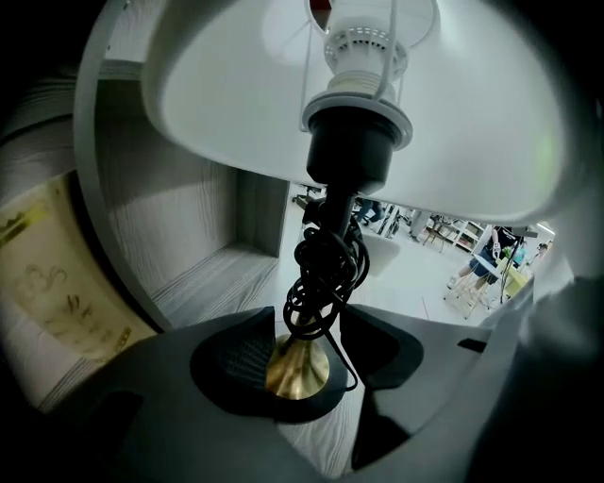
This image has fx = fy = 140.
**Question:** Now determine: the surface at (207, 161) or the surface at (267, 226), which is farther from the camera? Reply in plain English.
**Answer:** Ranking the surface at (207, 161) and the surface at (267, 226) by depth, the farther comes out as the surface at (267, 226).

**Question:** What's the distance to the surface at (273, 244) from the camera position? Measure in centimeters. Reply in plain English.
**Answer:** The surface at (273, 244) is at a depth of 34.2cm.

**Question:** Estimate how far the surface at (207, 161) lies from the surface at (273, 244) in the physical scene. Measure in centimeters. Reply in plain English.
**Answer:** The Euclidean distance from the surface at (273, 244) to the surface at (207, 161) measures 22.6cm.

